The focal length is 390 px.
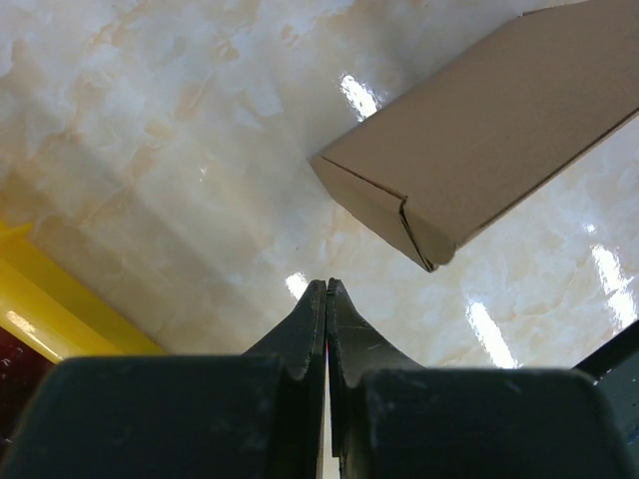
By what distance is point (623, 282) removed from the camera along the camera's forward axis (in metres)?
0.253

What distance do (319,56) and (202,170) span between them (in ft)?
0.250

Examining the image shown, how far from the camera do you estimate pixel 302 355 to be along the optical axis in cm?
7.9

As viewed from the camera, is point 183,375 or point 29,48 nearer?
point 183,375

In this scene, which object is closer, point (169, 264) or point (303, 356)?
point (303, 356)

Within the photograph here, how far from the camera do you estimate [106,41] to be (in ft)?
0.527

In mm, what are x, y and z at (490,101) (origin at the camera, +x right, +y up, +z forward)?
(60, 50, 139)

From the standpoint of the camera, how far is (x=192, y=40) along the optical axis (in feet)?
0.549

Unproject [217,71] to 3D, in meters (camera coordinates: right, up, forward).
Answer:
(-0.048, 0.075, 0.172)

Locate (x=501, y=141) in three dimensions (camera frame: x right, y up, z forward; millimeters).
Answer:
(53, 30, 116)

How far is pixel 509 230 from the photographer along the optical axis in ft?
0.737

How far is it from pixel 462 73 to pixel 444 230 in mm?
109

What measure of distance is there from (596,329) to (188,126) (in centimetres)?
28.0

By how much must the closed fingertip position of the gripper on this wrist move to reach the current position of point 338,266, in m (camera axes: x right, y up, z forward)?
(0.007, 0.005, 0.057)

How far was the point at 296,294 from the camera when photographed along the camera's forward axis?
0.671ft

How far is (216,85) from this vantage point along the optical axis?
17.4 centimetres

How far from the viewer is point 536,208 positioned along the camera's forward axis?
0.740 feet

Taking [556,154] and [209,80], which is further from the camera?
[209,80]

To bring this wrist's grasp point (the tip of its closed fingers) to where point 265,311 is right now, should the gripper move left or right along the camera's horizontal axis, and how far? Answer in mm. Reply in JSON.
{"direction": "left", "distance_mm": 32}

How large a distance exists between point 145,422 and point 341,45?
185mm

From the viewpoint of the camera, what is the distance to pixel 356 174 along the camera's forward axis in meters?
0.147

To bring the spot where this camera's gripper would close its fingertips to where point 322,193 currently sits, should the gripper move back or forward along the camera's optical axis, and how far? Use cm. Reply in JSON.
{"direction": "forward", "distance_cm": 4.6}

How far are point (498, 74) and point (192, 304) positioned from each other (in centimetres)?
17.1

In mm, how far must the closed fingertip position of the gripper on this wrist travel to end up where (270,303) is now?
62

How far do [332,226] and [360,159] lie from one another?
0.171 feet

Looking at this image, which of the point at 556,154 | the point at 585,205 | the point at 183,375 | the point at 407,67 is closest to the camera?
the point at 183,375

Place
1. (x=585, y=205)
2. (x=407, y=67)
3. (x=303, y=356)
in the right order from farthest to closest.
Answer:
(x=585, y=205)
(x=407, y=67)
(x=303, y=356)
